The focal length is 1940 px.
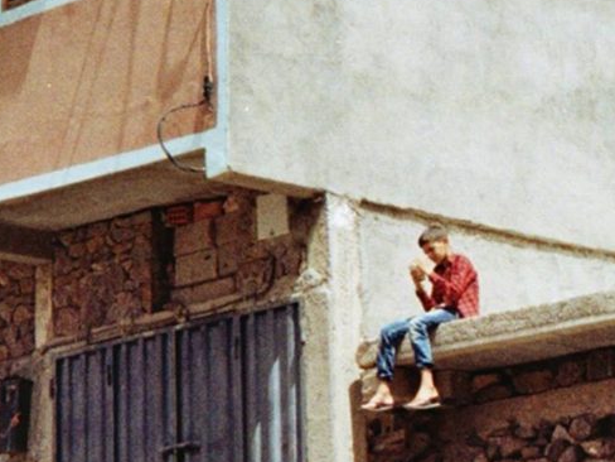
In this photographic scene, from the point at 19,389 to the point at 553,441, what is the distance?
4.42m

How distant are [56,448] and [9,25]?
125 inches

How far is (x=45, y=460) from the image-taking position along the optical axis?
1494cm

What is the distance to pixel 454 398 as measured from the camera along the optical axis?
13638mm

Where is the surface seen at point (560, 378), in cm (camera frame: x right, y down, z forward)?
(171, 99, 1307)

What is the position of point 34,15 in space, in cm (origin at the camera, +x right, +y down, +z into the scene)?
(-194, -153, 1416)

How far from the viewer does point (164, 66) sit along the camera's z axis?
521 inches

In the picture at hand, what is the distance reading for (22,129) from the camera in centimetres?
1406

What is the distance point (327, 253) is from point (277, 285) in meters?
0.51

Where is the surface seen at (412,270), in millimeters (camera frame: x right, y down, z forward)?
(707, 266, 13073)

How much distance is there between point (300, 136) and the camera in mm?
13195

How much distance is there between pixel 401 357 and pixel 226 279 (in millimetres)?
1635

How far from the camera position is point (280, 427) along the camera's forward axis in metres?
13.3

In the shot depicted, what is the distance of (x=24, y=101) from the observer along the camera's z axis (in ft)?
46.2

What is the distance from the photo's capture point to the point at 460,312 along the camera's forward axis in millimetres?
13019

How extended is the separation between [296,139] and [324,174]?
33 centimetres

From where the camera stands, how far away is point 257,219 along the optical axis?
13.7 metres

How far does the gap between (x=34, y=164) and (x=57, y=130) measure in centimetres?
31
